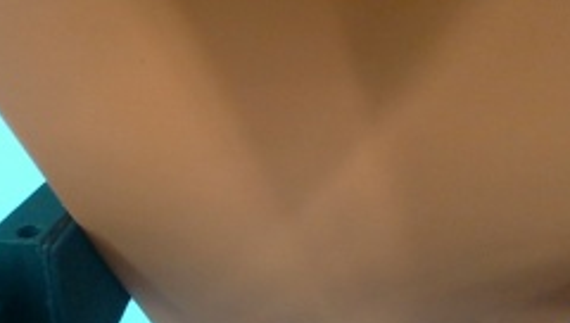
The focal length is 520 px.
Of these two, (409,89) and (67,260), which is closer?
(409,89)

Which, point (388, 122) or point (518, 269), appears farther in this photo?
point (518, 269)

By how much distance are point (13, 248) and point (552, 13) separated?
0.065m

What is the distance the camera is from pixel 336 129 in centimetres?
4.9

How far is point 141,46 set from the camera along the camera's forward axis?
0.043 m

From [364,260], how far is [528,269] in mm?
22

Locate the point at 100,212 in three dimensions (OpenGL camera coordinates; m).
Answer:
(-0.023, -0.006, -0.066)

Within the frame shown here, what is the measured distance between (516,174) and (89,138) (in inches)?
1.76

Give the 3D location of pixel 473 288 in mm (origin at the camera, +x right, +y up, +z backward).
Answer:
(27, -18, -73)

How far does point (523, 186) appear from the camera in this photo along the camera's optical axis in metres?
0.055

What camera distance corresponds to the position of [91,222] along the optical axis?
0.068 metres

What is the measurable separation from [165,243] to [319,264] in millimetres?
21

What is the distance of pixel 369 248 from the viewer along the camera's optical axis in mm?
66

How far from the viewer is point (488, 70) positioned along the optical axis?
0.141 feet

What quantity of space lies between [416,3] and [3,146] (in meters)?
0.174

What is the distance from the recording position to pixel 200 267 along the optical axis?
73 mm

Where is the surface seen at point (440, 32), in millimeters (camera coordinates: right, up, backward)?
(12, 10, -40)

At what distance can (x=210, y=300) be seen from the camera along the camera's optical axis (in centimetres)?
8.1

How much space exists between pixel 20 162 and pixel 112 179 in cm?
13.5

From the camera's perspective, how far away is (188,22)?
4.1 cm
